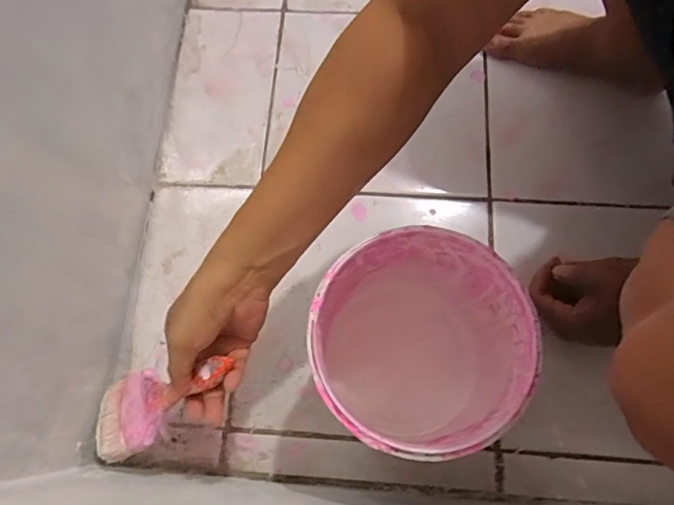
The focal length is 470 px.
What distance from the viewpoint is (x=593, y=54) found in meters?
0.644

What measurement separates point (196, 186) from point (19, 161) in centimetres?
25.1

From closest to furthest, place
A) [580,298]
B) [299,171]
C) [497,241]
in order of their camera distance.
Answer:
1. [299,171]
2. [580,298]
3. [497,241]

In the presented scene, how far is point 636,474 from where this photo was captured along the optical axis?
1.709 feet

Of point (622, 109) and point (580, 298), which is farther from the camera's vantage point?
point (622, 109)

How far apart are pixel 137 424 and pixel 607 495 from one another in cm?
49.4

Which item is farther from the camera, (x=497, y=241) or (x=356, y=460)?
(x=497, y=241)

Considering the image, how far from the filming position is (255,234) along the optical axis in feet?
1.275

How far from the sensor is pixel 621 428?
1.723 feet

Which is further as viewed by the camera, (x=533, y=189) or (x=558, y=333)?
(x=533, y=189)

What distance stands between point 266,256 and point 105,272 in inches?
9.60

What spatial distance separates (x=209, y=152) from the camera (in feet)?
2.128

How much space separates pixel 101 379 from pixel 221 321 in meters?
0.220

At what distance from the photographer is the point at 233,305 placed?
39.2 cm

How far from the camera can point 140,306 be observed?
58.5 centimetres

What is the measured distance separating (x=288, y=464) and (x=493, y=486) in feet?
0.738

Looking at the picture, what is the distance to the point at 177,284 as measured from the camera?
57.3 centimetres

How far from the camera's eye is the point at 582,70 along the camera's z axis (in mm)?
657

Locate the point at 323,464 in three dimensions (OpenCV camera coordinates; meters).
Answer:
(-0.014, 0.236, 0.527)

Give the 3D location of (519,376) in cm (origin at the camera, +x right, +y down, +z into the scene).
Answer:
(15.3, 10.4, 39.7)

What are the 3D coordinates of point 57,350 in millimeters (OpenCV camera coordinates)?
(-263, 93, 446)

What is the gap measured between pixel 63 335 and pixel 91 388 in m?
0.081

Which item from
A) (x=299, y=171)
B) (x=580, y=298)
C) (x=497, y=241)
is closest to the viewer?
(x=299, y=171)
